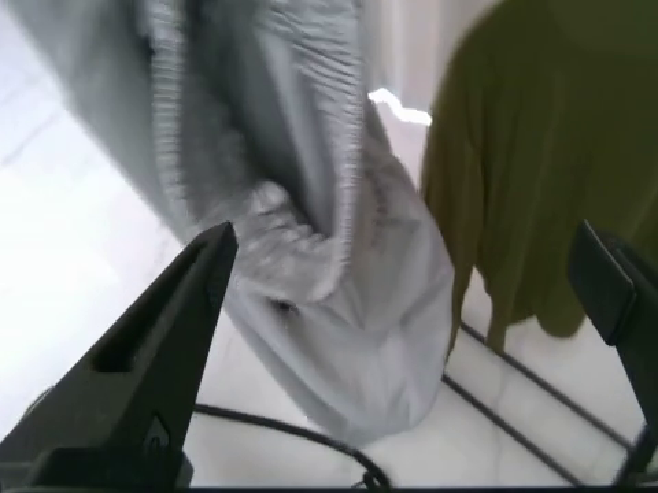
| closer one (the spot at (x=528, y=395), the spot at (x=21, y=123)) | The spot at (x=528, y=395) |
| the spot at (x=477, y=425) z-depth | 40.3 inches |
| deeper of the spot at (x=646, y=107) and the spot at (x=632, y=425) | The spot at (x=632, y=425) |
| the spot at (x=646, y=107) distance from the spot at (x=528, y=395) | 33.8 inches |
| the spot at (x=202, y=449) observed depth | 41.6 inches |
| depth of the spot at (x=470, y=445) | 39.4 inches |
